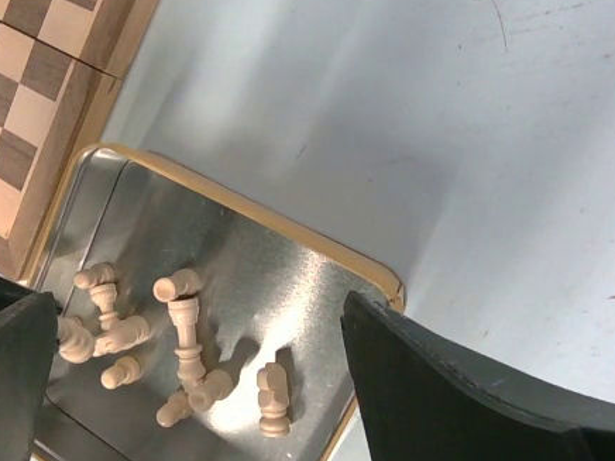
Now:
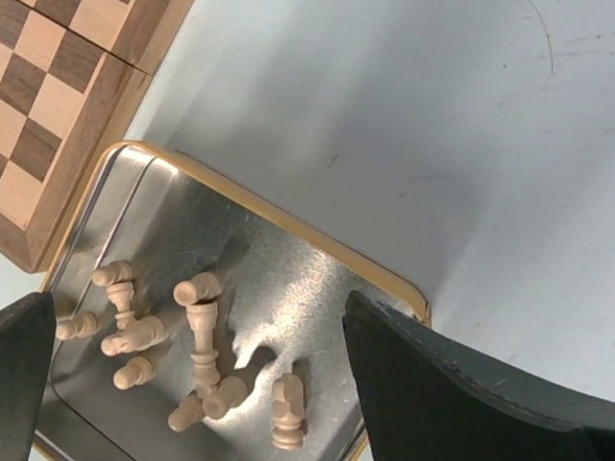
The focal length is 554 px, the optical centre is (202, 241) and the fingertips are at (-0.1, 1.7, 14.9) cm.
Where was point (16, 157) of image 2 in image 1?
out of view
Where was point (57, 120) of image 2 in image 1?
[31, 129]
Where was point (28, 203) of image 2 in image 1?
[9, 212]
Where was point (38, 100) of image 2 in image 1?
[12, 111]
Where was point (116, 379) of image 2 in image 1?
[103, 379]
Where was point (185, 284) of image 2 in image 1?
[163, 281]
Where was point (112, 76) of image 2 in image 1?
[81, 83]
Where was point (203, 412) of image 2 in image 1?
[190, 406]
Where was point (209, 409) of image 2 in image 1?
[195, 402]
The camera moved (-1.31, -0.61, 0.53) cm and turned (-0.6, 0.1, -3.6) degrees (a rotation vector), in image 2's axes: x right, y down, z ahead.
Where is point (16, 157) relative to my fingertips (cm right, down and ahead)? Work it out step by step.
Match in image 1: out of view, so can't triangulate
Depth ≈ 34.5 cm
Right of the camera = (x - centre x) · depth / focal length = (16 - 202) · 34.5 / 554 = -11.6 cm
Down from the camera = (y - centre y) · depth / focal length = (157 - 241) · 34.5 / 554 = -5.2 cm
From the fingertips = (right, down, depth) - fingertips = (-11.6, -5.2, 34.5) - (-0.1, 1.7, 14.9) = (-11.5, -6.9, 19.6) cm
Between the fingers? no
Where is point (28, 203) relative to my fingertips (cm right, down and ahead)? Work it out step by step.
Match in image 1: (9, 212)
Lens distortion: small
With the camera's turn undone = (9, 212) rotated by (0.6, -0.1, 3.6) degrees = (10, 194)
Shift in x = 10 - 28 = -18 px
Pixels from centre = 10 - 202 = -192 px
Depth = (focal length · move right - pixels from centre · move ahead) / shift = (554 · (-1.31) - (-192) · 0.53) / (-18) = (-725.74 - (-101.76)) / (-18) = -623.98 / (-18) = 34.7 cm
Right of the camera = (x - centre x) · depth / focal length = (28 - 202) · 34.7 / 554 = -10.9 cm
Down from the camera = (y - centre y) · depth / focal length = (203 - 241) · 34.7 / 554 = -2.4 cm
From the fingertips = (right, down, depth) - fingertips = (-10.9, -2.4, 34.7) - (-0.1, 1.7, 14.9) = (-10.8, -4.1, 19.8) cm
Between the fingers? no
